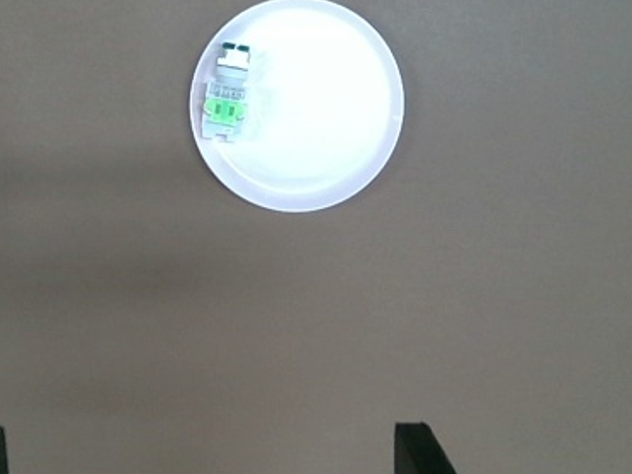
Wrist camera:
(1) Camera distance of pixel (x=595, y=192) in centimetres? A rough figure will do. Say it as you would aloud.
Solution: Sixty-two centimetres.
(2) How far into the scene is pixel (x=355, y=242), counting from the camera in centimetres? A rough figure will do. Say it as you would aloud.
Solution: Sixty-one centimetres.
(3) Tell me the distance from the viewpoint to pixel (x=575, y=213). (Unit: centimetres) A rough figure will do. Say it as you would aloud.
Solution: Sixty-two centimetres.
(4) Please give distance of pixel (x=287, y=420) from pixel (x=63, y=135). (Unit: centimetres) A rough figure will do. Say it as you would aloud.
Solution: Thirty-five centimetres.
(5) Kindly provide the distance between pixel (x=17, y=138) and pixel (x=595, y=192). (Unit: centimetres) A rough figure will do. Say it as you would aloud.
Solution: Fifty-three centimetres.
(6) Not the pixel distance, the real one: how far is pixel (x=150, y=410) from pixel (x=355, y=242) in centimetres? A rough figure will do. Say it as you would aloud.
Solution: Twenty-six centimetres.
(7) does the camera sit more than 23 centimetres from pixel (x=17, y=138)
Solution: Yep.
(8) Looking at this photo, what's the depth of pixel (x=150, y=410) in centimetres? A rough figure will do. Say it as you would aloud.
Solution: Sixty-four centimetres.
